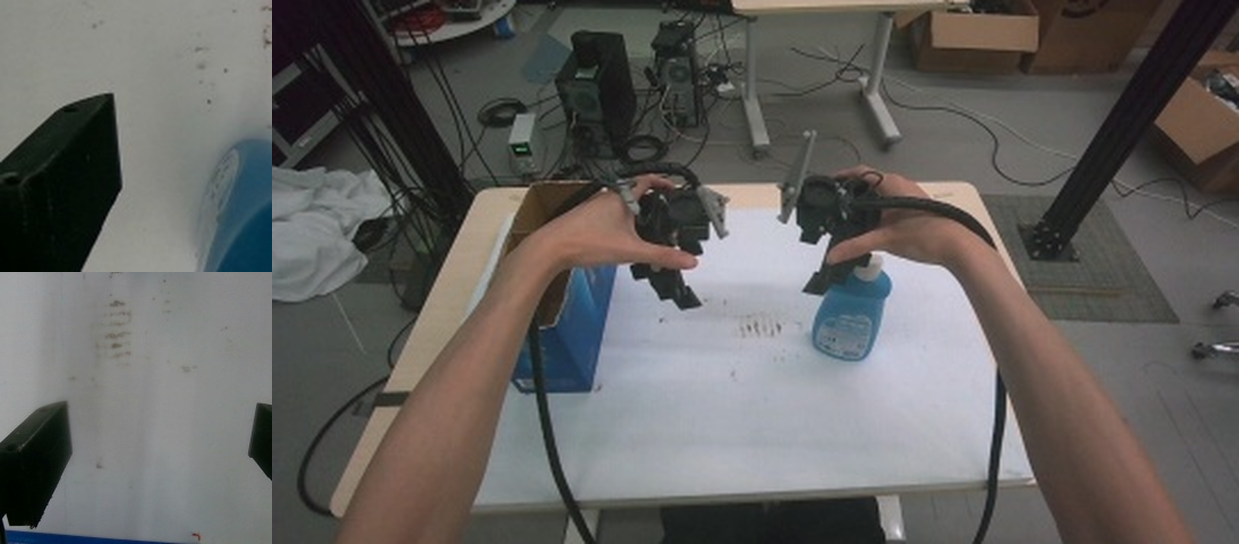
> Report the depth value at the point at (100, 63). Give it in meters. Format: JSON
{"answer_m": 0.284}
> Give the depth of the point at (254, 1) relative to the camera. Give it in meters. Format: JSON
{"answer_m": 0.263}
> Depth to the point at (19, 106), please. Give it in meters. Format: JSON
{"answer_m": 0.296}
> I'd like the distance from the camera to the point at (92, 42). Give it in meters. Format: JSON
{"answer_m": 0.283}
> Is the point at (19, 200) set back farther from the camera than the point at (243, 258)? Format: JSON
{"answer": false}
> distance from the point at (243, 258) to the point at (19, 106) (meters)? Format: JSON
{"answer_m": 0.202}
> The point at (40, 223) is how far from the camera (meters)? Format: JSON
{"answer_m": 0.077}
